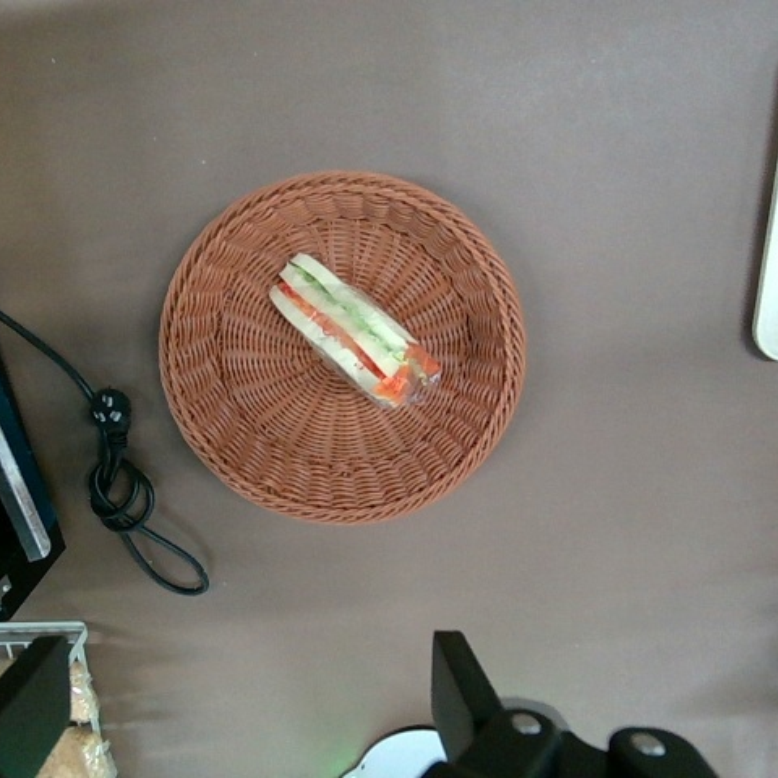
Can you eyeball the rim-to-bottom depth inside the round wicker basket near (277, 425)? 4.2 centimeters
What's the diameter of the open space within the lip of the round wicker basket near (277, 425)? 27.4 centimeters
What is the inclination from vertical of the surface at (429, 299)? 84 deg
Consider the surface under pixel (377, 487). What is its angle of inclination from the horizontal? 52 deg
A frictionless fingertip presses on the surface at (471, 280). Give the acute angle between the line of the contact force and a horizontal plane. 29 deg
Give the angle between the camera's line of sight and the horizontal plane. 72 deg
